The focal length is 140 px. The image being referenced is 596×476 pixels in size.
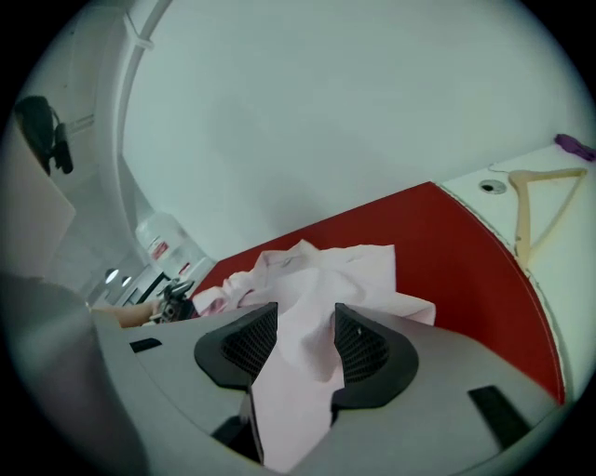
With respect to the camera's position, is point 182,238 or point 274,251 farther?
point 182,238

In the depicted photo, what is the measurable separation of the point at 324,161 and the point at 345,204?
0.472 ft

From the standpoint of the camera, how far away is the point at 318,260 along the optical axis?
30.4 cm

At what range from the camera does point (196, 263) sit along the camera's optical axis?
82.9 cm

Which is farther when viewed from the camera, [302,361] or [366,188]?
[366,188]

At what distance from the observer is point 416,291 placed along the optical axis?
0.15 meters

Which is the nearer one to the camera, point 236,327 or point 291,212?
point 236,327

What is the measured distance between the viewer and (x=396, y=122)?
0.814 ft

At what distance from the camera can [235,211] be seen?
0.58m

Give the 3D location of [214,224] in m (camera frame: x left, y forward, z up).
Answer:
(0.475, 0.676, 0.062)

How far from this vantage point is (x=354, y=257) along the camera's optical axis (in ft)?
0.81

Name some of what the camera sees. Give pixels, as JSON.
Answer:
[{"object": "shirt", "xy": [318, 270]}]

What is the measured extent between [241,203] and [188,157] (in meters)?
0.34

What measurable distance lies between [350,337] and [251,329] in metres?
0.07

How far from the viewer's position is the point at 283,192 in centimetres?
46.2

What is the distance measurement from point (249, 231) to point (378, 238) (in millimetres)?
543

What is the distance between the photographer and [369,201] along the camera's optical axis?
0.39 metres

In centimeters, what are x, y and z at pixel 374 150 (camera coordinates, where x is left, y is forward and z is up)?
(-18.3, 30.8, 22.2)
